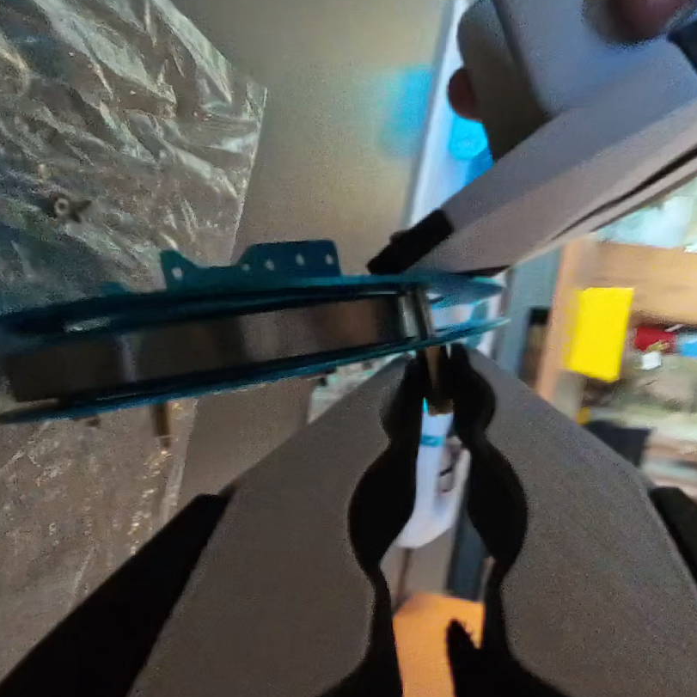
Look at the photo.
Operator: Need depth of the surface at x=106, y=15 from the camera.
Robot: 20.9 centimetres.
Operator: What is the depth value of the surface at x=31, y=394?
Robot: 12.3 centimetres.
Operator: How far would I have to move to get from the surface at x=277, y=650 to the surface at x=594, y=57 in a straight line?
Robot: 11.9 centimetres.
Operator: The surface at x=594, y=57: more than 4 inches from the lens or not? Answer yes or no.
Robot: Yes.
